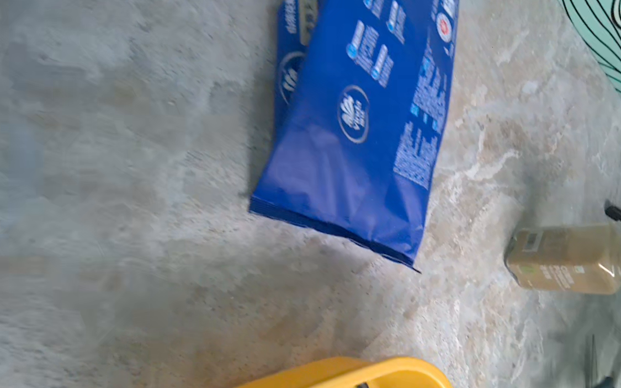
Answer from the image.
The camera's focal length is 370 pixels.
> In the actual world, the point at (263, 73) is how far from the point at (74, 298)?
A. 13.1 cm
B. 6.3 cm
C. 3.0 cm
D. 1.5 cm
A.
> distance camera the point at (395, 98)
A. 10.6 cm
B. 46.1 cm
C. 96.2 cm
D. 22.1 cm
D.
> how far away is the point at (264, 62) from the point at (179, 149)
A. 1.4 cm
B. 6.5 cm
C. 3.0 cm
B.
